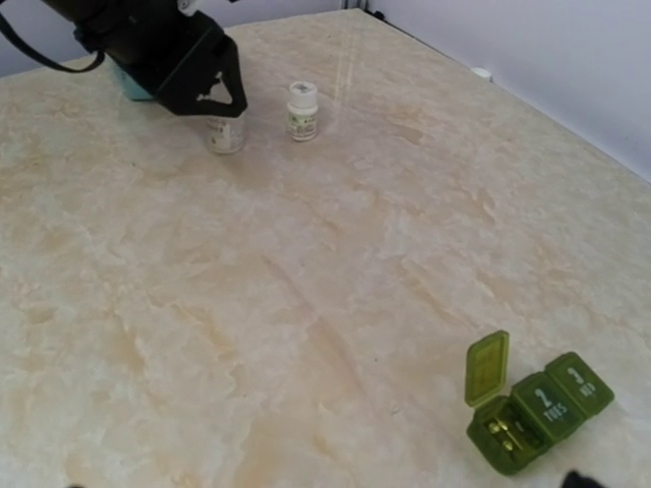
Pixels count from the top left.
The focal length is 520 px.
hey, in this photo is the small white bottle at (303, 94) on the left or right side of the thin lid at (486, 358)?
Left.
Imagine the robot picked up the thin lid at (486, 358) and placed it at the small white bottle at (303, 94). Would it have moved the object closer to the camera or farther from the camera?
Farther.
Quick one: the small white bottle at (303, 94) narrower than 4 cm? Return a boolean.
True
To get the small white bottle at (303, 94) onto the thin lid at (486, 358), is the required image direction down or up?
Down.
